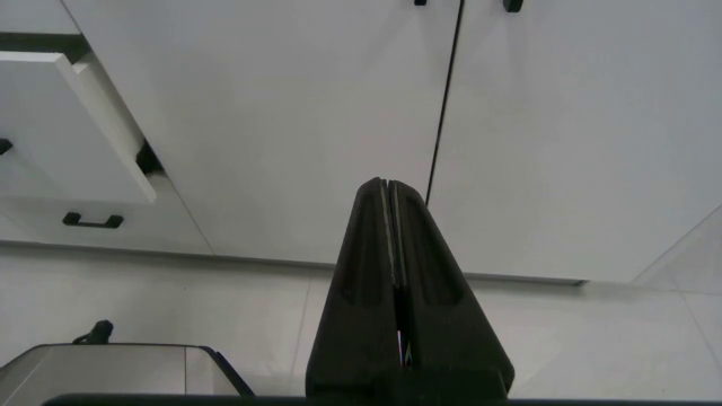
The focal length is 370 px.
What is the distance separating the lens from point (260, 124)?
17.98 inches

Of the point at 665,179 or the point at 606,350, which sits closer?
the point at 665,179

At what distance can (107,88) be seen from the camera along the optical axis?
1.412 ft

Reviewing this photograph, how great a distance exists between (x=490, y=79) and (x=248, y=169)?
0.333 m

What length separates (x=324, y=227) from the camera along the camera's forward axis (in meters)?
0.616

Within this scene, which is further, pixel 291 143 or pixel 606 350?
pixel 606 350

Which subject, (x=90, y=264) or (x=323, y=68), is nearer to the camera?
(x=323, y=68)

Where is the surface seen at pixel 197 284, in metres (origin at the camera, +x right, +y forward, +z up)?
(-0.341, 0.775, -0.170)

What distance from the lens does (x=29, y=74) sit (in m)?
0.422

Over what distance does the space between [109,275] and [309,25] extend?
0.727 m

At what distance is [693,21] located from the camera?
33.1cm

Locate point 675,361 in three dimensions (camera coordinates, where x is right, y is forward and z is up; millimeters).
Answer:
(601, 700, -300)

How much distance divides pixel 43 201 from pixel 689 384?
1.188m

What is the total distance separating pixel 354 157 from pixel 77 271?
0.710 metres

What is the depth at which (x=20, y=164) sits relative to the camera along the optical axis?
0.544 m

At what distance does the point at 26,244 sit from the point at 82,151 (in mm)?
516

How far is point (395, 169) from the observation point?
0.502 meters

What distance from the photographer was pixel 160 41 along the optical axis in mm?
381

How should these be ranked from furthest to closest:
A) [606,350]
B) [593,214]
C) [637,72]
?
[606,350], [593,214], [637,72]

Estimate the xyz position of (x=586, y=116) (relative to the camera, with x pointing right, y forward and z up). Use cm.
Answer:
(25.6, 41.6, 9.9)

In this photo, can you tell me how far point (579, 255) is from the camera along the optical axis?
2.063 feet

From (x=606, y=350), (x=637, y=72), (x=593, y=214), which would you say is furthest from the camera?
(x=606, y=350)

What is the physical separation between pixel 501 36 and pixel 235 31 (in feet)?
0.861
